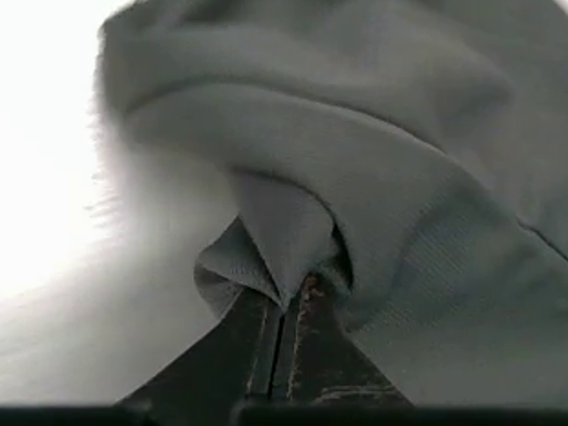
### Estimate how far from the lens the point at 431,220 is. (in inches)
8.1 in

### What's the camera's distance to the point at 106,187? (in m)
0.260 m

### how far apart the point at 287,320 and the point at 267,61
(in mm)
114 mm

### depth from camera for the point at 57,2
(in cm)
25.6 cm

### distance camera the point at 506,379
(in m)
0.235 m

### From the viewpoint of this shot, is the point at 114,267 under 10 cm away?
no

